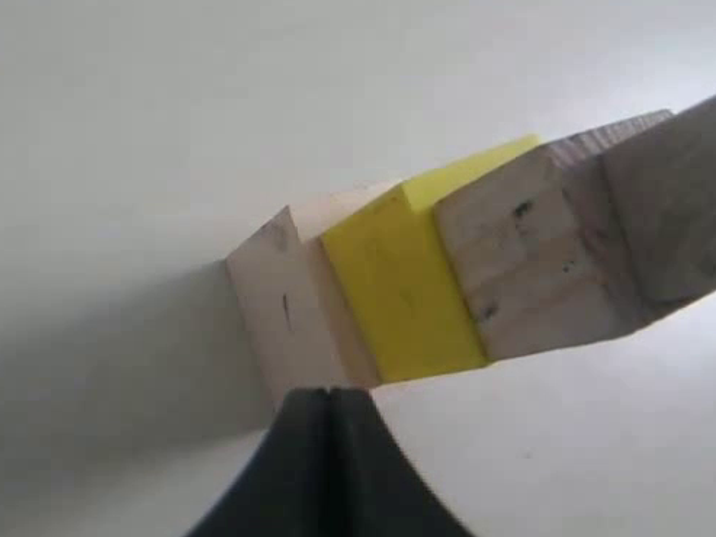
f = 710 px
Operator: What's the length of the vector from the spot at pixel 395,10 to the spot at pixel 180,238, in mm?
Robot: Roughly 195 millimeters.
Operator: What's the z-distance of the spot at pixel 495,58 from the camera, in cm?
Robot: Roughly 44.4 centimeters.
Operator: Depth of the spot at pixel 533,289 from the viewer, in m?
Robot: Roughly 0.185 meters.
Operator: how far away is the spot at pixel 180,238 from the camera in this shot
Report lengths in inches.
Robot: Roughly 12.7 inches.
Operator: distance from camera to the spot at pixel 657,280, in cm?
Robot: Roughly 17.0 centimeters.
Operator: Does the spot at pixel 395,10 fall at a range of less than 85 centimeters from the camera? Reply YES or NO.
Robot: YES.
